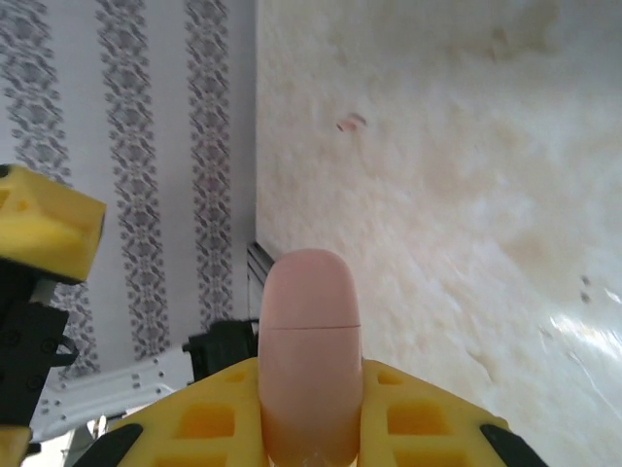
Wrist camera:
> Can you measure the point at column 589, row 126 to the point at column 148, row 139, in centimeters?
The distance is about 65.4 cm.
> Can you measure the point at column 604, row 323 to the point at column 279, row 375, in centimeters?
The distance is about 17.7 cm.
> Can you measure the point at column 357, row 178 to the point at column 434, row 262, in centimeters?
The distance is about 12.7 cm.
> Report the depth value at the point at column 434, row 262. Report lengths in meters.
I'd estimate 0.277 m.
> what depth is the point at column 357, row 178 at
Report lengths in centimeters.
Somewhere near 36.9 cm.
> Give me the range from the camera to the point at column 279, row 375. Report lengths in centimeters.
It's about 6.8 cm away.
